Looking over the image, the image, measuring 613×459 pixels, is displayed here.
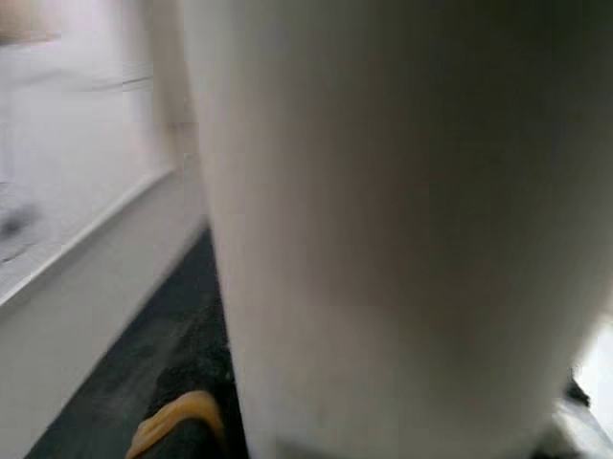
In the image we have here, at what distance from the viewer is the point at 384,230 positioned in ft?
0.152

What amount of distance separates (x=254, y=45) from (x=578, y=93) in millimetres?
37

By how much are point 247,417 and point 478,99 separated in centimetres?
5.8

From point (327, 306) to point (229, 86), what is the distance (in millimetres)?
31

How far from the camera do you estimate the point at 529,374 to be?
0.175 ft

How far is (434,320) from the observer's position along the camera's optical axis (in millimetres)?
49

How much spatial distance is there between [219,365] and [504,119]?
5.5 cm

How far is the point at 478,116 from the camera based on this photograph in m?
0.043

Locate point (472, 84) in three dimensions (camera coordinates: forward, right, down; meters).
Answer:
(0.042, 0.018, -0.015)

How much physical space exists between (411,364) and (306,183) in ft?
0.092

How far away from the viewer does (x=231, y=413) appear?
6.2cm

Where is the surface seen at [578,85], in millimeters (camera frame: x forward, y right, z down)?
(43, 30, -16)

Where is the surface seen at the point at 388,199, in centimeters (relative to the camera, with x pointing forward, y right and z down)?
(4.5, 0.9, -0.3)

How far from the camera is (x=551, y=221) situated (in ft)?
0.153

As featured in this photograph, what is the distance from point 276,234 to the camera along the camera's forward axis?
0.166ft

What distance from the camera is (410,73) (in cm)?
4.2

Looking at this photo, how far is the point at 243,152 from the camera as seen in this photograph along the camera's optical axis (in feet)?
0.166
